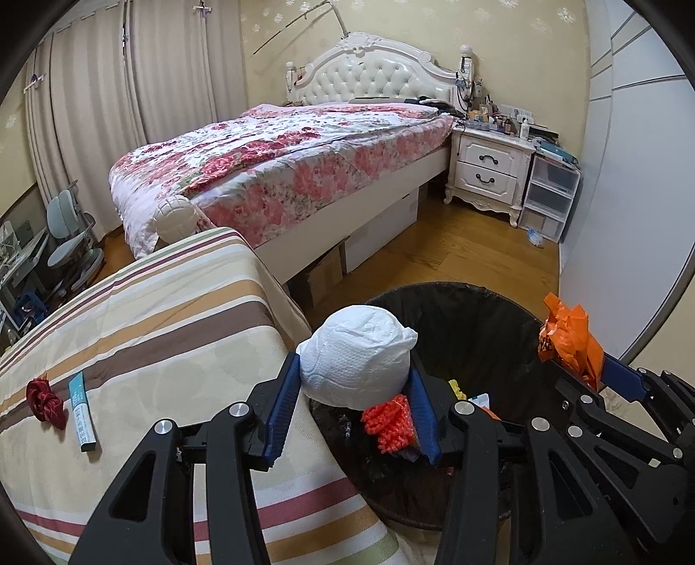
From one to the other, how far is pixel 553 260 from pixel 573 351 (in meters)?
1.554

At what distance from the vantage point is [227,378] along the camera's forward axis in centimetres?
15.7

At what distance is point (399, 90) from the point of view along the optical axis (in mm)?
1638

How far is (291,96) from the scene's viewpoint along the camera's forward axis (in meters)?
2.234

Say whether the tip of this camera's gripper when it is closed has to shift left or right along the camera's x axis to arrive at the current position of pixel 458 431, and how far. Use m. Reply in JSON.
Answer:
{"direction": "right", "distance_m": 0.032}

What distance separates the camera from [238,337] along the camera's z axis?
0.183m

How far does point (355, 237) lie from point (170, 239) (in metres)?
0.790

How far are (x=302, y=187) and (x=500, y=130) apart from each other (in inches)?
59.09

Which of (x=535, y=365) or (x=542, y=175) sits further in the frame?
(x=542, y=175)

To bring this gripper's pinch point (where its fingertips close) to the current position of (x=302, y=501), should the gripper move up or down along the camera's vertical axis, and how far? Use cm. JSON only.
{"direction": "down", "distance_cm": 7.2}

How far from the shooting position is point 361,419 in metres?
0.257

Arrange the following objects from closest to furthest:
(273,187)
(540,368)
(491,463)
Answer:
(491,463) < (540,368) < (273,187)

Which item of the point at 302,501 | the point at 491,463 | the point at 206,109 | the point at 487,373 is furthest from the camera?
the point at 206,109

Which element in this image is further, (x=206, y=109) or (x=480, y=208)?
(x=206, y=109)

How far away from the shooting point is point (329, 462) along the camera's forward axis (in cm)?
12.3

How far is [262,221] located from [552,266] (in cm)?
146.5

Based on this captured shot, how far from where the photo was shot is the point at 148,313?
0.203m

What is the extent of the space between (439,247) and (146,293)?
1330 mm

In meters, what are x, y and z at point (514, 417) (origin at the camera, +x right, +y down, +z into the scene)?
(0.204, 0.157, 0.261)

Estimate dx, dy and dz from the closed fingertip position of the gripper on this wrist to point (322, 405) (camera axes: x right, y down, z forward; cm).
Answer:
(-2.5, 6.3, 8.6)

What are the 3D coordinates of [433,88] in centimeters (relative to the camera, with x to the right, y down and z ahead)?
(61.5, -153.1, 149.2)

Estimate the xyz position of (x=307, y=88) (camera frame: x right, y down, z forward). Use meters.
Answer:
(-0.440, -2.043, 2.078)

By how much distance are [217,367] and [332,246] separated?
819 millimetres

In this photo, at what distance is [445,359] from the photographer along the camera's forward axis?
317 mm

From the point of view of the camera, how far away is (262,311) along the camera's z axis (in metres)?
0.206

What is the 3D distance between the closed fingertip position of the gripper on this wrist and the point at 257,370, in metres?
0.071

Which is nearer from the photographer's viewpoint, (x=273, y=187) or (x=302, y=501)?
(x=302, y=501)
